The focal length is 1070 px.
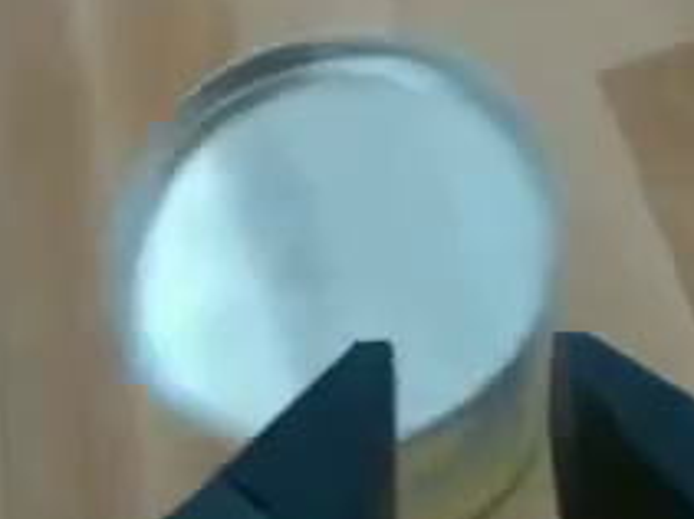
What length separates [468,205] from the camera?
159mm

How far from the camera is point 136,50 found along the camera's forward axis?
11.58 inches

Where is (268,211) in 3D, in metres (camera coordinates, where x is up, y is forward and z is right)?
(0.007, 0.163, -0.012)

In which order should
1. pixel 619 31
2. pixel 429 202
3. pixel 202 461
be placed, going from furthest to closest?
pixel 619 31 → pixel 202 461 → pixel 429 202

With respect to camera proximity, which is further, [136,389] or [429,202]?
[136,389]

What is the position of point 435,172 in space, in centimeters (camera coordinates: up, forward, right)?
(1.3, 16.1, 1.3)

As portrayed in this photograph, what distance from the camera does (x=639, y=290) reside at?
0.816 ft

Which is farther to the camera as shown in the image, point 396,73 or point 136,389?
point 136,389

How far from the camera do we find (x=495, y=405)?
0.17 m

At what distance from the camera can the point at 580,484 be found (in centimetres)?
9.2

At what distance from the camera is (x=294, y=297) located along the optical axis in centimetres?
15.8

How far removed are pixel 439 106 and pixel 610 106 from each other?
4.59 inches

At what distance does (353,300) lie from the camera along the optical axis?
15.7cm

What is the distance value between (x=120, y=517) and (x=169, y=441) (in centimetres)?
2.0

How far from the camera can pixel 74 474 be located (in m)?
0.25

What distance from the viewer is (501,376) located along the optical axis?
0.16 metres

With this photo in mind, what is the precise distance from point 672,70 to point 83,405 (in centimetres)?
16.8

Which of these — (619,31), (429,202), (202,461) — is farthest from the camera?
(619,31)

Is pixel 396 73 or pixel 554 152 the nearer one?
pixel 396 73

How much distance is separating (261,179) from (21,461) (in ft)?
0.42

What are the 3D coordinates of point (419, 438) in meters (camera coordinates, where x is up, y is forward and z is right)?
(-0.026, 0.160, 0.011)
